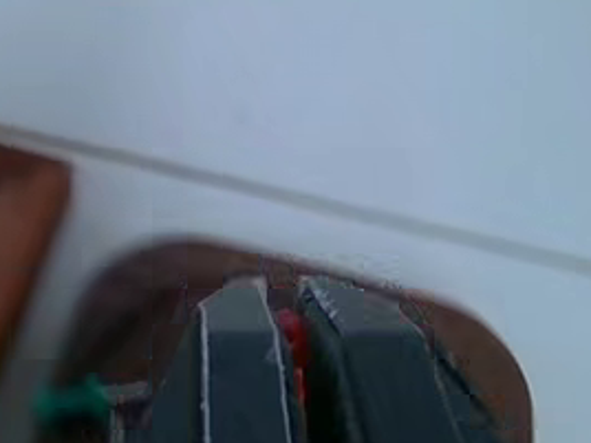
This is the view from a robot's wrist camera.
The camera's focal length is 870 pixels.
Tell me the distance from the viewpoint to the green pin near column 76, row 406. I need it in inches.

6.0 inches

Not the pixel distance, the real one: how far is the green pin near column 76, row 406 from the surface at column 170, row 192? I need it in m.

0.062 metres

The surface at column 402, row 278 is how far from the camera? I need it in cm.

20.5 centimetres

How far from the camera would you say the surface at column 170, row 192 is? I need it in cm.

19.9 centimetres

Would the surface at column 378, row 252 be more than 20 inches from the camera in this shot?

no

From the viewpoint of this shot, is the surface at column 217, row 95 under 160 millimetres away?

no

